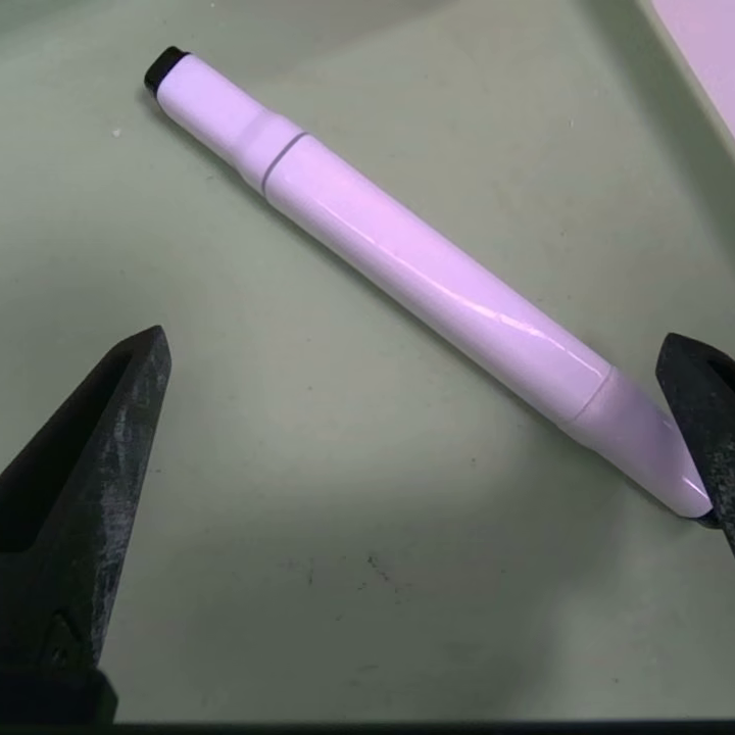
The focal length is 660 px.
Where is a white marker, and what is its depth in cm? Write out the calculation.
Pixel: (324, 195)
Edges: (412, 313), (461, 251)
Apparent span = √((461 - 412)² + (313 - 251)²) = 79 px
True span ≈ 1.6 cm
Depth = focal length × true span / apparent span = 660 × 1.6 / 79 = 13.4 cm
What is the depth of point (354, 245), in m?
0.134
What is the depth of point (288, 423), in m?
0.142
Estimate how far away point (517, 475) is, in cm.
14.0
